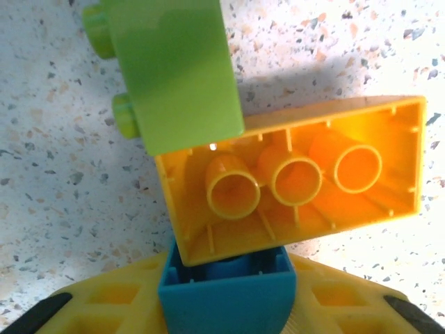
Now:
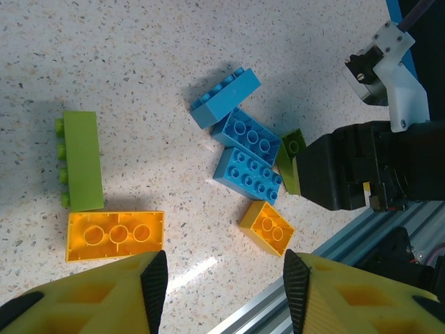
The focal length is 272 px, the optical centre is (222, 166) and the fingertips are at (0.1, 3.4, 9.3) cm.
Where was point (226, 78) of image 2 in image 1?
out of view
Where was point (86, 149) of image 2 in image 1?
out of view
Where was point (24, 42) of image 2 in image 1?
out of view
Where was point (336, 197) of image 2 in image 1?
out of view
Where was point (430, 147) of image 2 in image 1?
out of view
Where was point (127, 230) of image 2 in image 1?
[318, 169]
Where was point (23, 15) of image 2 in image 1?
out of view
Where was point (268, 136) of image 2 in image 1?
out of view
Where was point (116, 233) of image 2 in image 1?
[290, 181]
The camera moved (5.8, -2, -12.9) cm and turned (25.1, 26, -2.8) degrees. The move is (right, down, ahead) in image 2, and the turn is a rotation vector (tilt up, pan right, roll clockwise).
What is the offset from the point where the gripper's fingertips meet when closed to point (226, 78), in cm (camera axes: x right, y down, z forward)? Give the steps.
In image 1: out of view, so can't triangulate
Estimated depth ≈ 24.1 cm
Right of the camera = (x - centre x) × depth / focal length = (226 - 222) × 24.1 / 272 = 0.4 cm
Down from the camera = (y - centre y) × depth / focal length = (78 - 166) × 24.1 / 272 = -7.8 cm
Offset = (right, down, depth) - fingertips = (0.4, -7.8, 24.1) - (0.1, 3.4, 9.3) = (0.3, -11.2, 14.8) cm
Between the fingers? no
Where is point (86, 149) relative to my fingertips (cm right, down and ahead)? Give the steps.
In image 1: out of view, so can't triangulate
Estimated depth ≈ 17.2 cm
Right of the camera = (x - centre x) × depth / focal length = (86 - 222) × 17.2 / 272 = -8.6 cm
Down from the camera = (y - centre y) × depth / focal length = (149 - 166) × 17.2 / 272 = -1.1 cm
Offset = (right, down, depth) - fingertips = (-8.6, -1.1, 17.2) - (0.1, 3.4, 9.3) = (-8.7, -4.5, 7.9) cm
Between the fingers? no
